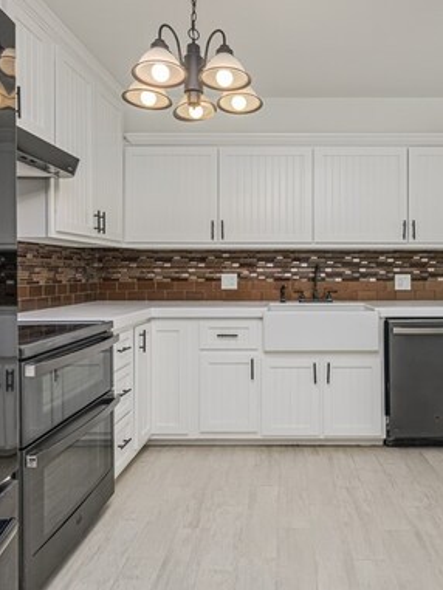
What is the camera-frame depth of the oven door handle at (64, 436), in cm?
178.9
